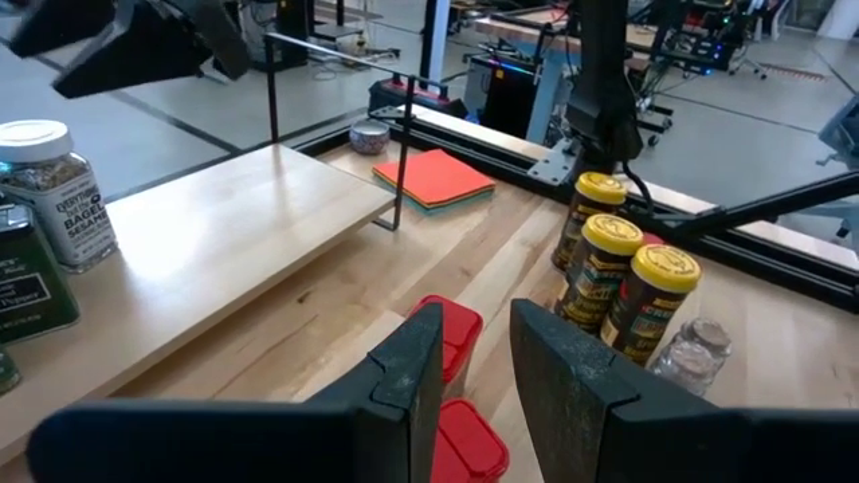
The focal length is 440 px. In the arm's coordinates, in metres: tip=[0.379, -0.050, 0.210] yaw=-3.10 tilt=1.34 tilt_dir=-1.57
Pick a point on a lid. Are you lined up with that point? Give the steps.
Lid: pixel (34, 140)
Spot straight below the gripper: below the picture
Gap right in the picture ≈ -0.278 m
Gap up in the picture ≈ 0.207 m
Picture right, in the arm's axes = (cos(yaw), sin(yaw)) = (cos(-3.10), sin(-3.10)) = (-0.999, -0.042)
Picture up, in the arm's axes = (-sin(yaw), cos(yaw)) = (0.042, -0.999)
Move = gap right × picture right + gap up × picture up = -0.278 × (-0.999, -0.042) + 0.207 × (0.042, -0.999) = (0.286, -0.195) m
Goal = tip + move = (0.379, -0.050) + (0.286, -0.195) = (0.665, -0.245) m
Distance to move = √(0.286² + (-0.195)²) = 0.346 m
Lined up (within 0.02 m)? 0.346 ≥ 0.02, so no
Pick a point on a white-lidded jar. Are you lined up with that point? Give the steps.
White-lidded jar: pixel (48, 183)
Spot straight below the gripper: below the picture
Gap right in the picture ≈ -0.274 m
Gap up in the picture ≈ 0.201 m
Picture right, in the arm's axes = (cos(yaw), sin(yaw)) = (cos(-3.10), sin(-3.10)) = (-0.999, -0.042)
Picture up, in the arm's axes = (-sin(yaw), cos(yaw)) = (0.042, -0.999)
Move = gap right × picture right + gap up × picture up = -0.274 × (-0.999, -0.042) + 0.201 × (0.042, -0.999) = (0.282, -0.189) m
Goal = tip + move = (0.379, -0.050) + (0.282, -0.189) = (0.661, -0.239) m
Distance to move = √(0.282² + (-0.189)²) = 0.339 m
Lined up (within 0.02 m)? 0.339 ≥ 0.02, so no
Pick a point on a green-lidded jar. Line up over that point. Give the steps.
Green-lidded jar: pixel (40, 310)
Spot straight below the gripper: below the picture
Gap right in the picture ≈ -0.250 m
Gap up in the picture ≈ 0.133 m
Picture right, in the arm's axes = (cos(yaw), sin(yaw)) = (cos(-3.10), sin(-3.10)) = (-0.999, -0.042)
Picture up, in the arm's axes = (-sin(yaw), cos(yaw)) = (0.042, -0.999)
Move = gap right × picture right + gap up × picture up = -0.250 × (-0.999, -0.042) + 0.133 × (0.042, -0.999) = (0.255, -0.122) m
Goal = tip + move = (0.379, -0.050) + (0.255, -0.122) = (0.634, -0.172) m
Distance to move = √(0.255² + (-0.122)²) = 0.283 m
Lined up before moving (within 0.02 m)? 0.283 ≥ 0.02, so no
